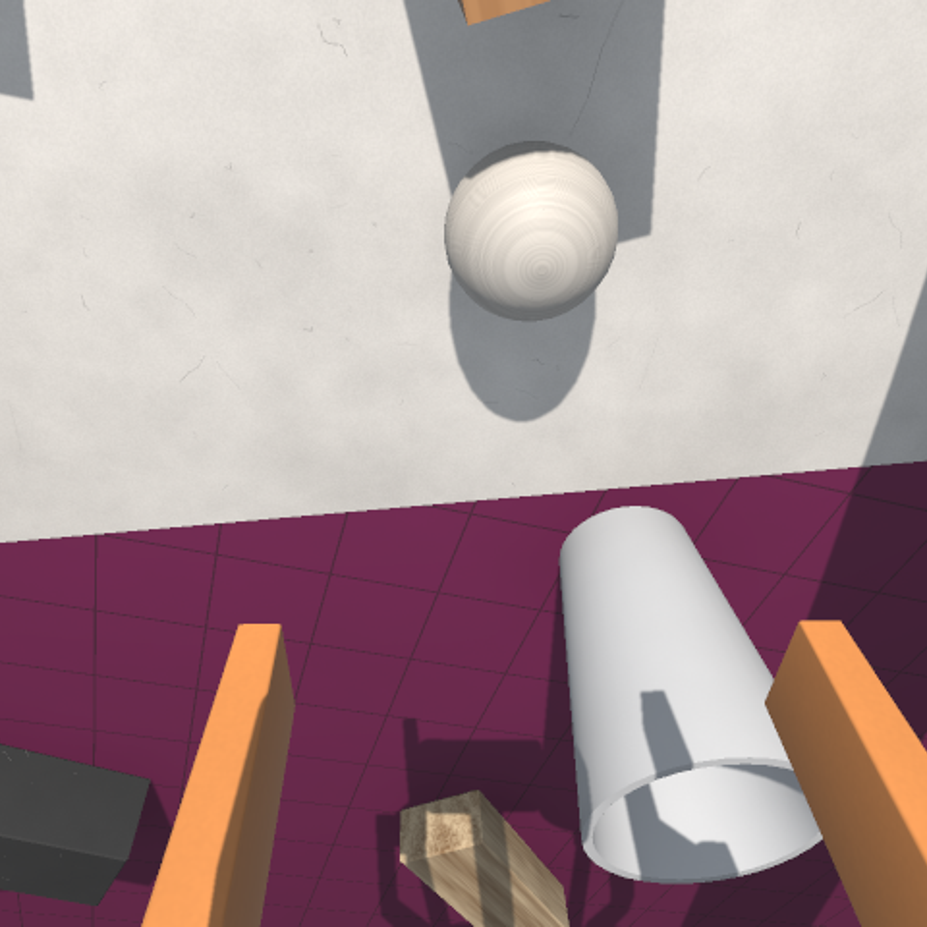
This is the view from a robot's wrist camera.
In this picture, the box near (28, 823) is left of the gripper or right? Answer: left
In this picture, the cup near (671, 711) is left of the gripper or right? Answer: right
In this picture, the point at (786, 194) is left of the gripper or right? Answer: right
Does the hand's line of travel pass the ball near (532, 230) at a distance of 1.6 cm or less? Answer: no
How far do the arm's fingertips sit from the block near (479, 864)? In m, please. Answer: 0.333
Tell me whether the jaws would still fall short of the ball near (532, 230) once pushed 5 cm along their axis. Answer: yes
